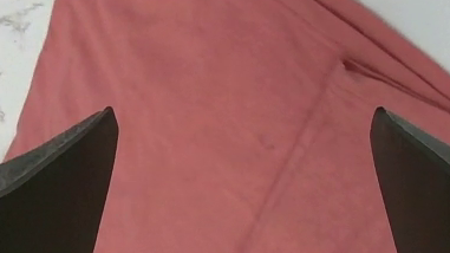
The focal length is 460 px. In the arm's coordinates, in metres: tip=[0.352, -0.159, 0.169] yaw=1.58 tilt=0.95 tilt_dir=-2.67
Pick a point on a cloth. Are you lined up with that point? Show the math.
Cloth: at (243, 75)
Spot straight below the gripper: (378, 81)
Error right in the picture ≈ -0.097 m
Error up in the picture ≈ 0.000 m
Picture right, in the arm's axes = (cos(yaw), sin(yaw)) = (cos(1.58), sin(1.58)) = (-0.009, 1.000)
Picture up, in the arm's axes = (-sin(yaw), cos(yaw)) = (-1.000, -0.009)
Move = error right * picture right + error up * picture up = -0.097 * (-0.009, 1.000) + 0.000 * (-1.000, -0.009) = (0.001, -0.097) m
Target = tip + move = (0.352, -0.159) + (0.001, -0.097) = (0.353, -0.256) m
Distance to move = sqrt(0.001^2 + (-0.097)^2) = 0.097 m
Lined up (within 0.02 m)? 0.097 >= 0.02, so no
